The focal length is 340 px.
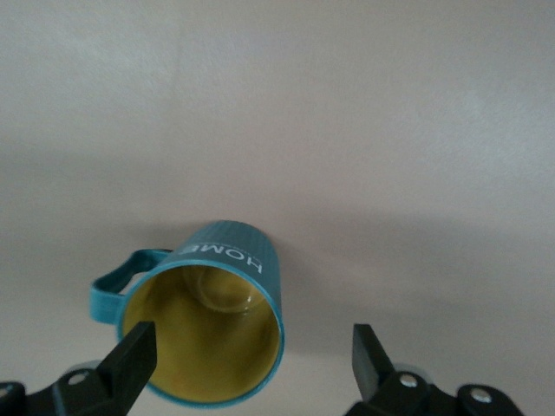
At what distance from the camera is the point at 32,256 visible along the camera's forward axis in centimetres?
25.8

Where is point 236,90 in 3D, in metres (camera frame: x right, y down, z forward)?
(-0.030, -0.083, 0.233)

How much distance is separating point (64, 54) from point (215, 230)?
16.1 centimetres

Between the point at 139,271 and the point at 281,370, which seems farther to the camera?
the point at 281,370

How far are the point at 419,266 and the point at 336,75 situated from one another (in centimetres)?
15.5

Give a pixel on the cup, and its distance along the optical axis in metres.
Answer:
(207, 334), 0.226 metres

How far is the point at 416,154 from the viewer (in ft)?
0.793

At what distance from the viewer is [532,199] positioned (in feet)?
0.813

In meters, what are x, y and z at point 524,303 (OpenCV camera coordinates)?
(0.194, 0.075, 0.264)

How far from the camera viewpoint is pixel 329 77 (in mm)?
231

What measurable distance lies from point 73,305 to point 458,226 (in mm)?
307

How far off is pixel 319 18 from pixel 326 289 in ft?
0.641

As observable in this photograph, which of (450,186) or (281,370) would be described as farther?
(281,370)

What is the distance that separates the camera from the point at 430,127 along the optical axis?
0.238 metres

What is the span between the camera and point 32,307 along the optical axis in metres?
0.267

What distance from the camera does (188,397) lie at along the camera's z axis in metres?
0.170

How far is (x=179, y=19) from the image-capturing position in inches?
8.83

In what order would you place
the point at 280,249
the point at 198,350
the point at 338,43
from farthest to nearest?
the point at 280,249 → the point at 338,43 → the point at 198,350
